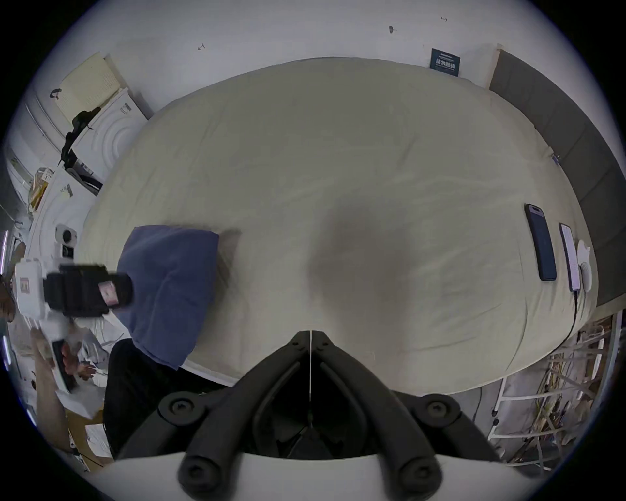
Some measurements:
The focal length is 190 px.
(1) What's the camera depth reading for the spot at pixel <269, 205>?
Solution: 24.8 cm.
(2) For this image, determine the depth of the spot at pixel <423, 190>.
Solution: 22.5 cm.
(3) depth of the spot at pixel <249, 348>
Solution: 19.9 cm.
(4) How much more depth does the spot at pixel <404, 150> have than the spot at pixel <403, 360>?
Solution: 8.5 cm.
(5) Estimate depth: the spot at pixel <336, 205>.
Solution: 23.4 cm.
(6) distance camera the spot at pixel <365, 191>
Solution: 23.6 cm.
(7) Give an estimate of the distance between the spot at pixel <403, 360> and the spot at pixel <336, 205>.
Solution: 20.4 cm.
